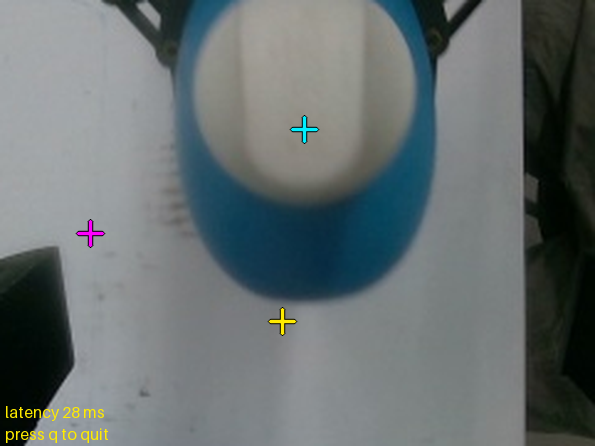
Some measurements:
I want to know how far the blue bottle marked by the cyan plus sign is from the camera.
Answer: ~84 millimetres.
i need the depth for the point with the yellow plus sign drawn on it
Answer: ~368 millimetres.
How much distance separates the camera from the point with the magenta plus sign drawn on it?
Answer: ~385 millimetres.
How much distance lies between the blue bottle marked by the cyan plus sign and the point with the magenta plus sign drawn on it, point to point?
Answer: ~339 millimetres.
